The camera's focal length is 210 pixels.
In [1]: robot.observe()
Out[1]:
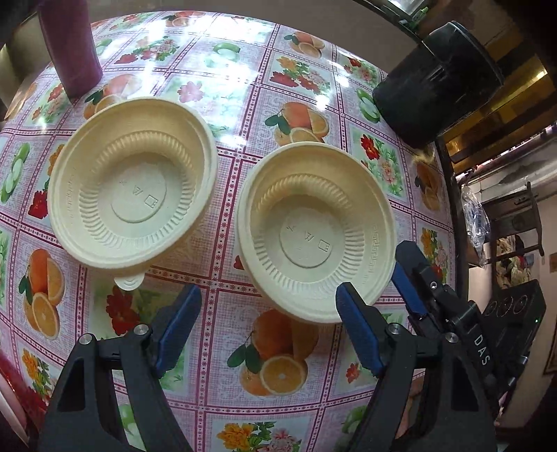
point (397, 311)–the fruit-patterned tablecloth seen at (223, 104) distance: 0.317 metres
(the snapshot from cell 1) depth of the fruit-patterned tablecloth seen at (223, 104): 0.210 metres
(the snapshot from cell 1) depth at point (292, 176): 0.188 metres
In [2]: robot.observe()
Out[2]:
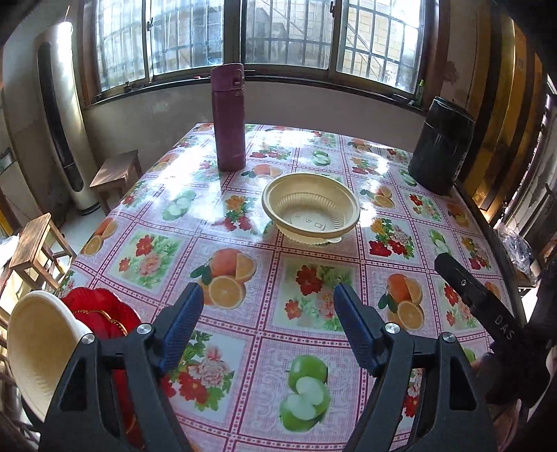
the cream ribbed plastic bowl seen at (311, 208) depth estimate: 0.358 metres
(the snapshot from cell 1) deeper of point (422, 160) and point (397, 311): point (422, 160)
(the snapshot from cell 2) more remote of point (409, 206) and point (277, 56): point (277, 56)
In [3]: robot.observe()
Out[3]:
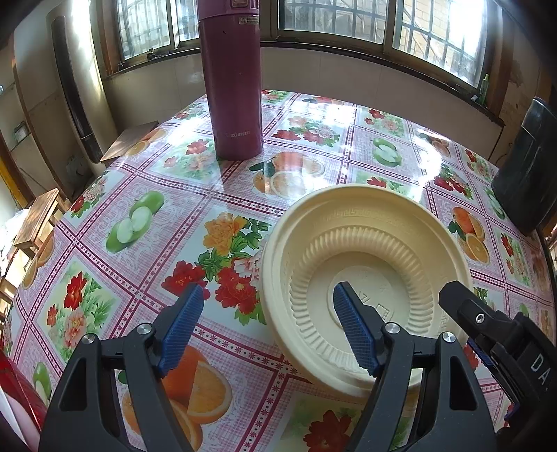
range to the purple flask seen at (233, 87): 0.185 metres
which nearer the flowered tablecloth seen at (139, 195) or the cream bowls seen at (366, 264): the cream bowls
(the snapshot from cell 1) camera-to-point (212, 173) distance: 0.137 metres
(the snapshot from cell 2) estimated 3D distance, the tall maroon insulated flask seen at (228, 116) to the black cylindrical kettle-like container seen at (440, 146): 0.494 metres
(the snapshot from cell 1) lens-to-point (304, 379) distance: 0.166 metres
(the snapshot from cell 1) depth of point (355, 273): 0.186 metres
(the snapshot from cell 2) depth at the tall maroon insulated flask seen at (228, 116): 0.359 metres
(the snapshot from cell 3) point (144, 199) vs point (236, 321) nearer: point (236, 321)
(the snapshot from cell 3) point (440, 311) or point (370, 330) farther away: point (440, 311)
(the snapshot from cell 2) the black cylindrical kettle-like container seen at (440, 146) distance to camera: 0.368 metres
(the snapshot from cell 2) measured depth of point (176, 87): 1.059 metres
